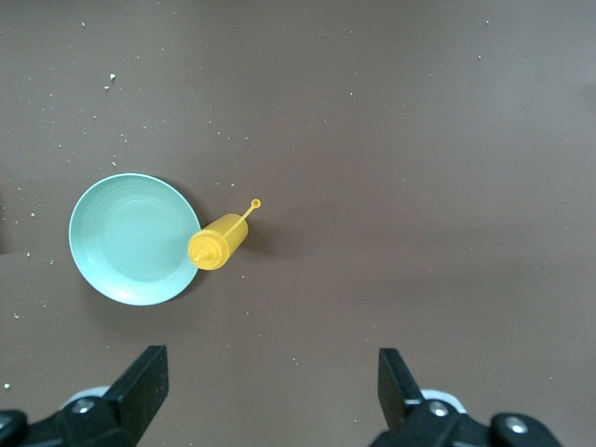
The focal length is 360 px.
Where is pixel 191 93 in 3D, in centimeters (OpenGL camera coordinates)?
(-15.6, 18.9, -51.5)

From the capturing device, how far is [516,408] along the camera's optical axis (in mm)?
593

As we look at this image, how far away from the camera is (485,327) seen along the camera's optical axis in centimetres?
57.0

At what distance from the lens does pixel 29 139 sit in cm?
52.9

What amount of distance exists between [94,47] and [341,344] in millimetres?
573

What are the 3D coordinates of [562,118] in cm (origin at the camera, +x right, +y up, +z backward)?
(37.8, 15.4, -51.6)

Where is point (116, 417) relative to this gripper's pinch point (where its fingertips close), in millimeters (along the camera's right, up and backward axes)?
(-46, 0, 54)

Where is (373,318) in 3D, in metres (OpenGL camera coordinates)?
(0.116, -0.147, -0.569)

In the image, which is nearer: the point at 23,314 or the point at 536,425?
the point at 536,425

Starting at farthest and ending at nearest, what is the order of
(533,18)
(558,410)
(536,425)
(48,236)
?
1. (558,410)
2. (48,236)
3. (533,18)
4. (536,425)

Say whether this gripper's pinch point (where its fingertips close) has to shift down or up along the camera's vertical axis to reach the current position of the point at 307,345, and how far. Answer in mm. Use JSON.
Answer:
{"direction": "down", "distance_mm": 134}

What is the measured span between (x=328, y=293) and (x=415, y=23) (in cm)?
41.0

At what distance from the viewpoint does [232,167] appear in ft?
1.745

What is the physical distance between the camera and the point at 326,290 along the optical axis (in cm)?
56.2

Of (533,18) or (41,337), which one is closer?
(533,18)

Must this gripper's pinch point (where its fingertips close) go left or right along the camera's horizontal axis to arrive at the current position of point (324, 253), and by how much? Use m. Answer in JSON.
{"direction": "right", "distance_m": 0.048}

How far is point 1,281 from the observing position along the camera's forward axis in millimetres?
567

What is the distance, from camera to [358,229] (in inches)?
21.45

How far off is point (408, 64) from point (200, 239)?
1.227 ft

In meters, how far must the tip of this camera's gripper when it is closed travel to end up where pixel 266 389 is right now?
0.481

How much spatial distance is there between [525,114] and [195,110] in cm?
47.7

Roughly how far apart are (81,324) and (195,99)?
402mm

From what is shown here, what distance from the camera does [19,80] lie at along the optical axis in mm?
515

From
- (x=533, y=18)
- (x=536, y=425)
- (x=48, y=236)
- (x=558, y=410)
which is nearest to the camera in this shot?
(x=536, y=425)

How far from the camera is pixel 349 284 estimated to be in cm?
56.0

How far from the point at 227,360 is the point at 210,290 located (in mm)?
123

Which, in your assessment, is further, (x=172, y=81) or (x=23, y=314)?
(x=23, y=314)
